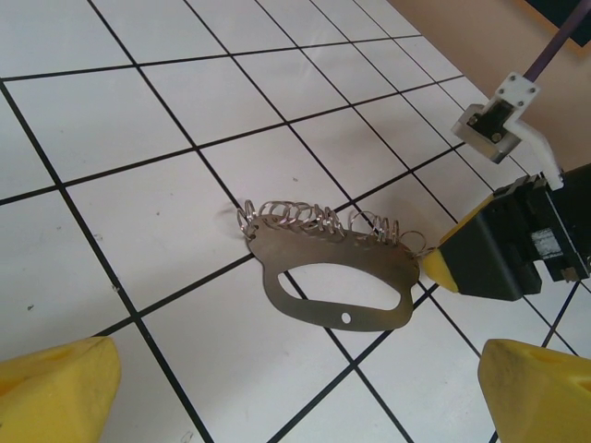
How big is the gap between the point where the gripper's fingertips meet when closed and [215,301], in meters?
0.147

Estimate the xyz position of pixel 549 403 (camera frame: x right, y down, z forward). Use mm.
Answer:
(50, 35, 70)

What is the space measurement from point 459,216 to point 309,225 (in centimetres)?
17.9

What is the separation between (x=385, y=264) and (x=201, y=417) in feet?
0.585

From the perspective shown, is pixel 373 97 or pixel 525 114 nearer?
pixel 373 97

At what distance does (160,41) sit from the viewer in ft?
1.127

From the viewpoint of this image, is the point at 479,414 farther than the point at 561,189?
Yes

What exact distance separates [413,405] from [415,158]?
257 millimetres

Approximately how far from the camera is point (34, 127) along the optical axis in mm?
246

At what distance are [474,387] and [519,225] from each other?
12.8cm

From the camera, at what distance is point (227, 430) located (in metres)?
0.195

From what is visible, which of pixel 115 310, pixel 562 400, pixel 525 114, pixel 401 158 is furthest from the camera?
pixel 525 114

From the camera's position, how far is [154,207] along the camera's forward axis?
249mm

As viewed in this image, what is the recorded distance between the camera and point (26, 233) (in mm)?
209

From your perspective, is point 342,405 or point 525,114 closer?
point 342,405

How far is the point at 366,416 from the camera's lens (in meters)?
0.228

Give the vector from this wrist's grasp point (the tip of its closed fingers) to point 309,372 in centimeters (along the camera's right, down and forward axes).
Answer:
(0.9, 5.9, 13.5)

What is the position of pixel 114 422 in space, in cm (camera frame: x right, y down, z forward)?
(-8.8, 9.8, 17.8)

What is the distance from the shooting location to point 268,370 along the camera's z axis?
0.722ft

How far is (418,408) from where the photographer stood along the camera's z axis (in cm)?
24.4

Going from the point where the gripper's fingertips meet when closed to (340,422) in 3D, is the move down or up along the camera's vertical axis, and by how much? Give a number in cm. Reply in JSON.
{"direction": "down", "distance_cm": 8.6}

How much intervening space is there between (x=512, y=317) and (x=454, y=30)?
52.3 cm

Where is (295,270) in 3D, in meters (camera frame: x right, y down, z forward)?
(0.001, 0.034, 0.265)

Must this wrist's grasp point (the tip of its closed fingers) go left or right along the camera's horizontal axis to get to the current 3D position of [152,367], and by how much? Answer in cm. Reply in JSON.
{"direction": "left", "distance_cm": 7.8}

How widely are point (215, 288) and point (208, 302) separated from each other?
0.035 feet

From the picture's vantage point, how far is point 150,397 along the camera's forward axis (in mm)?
190

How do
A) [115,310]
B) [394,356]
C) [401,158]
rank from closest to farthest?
[115,310] → [394,356] → [401,158]
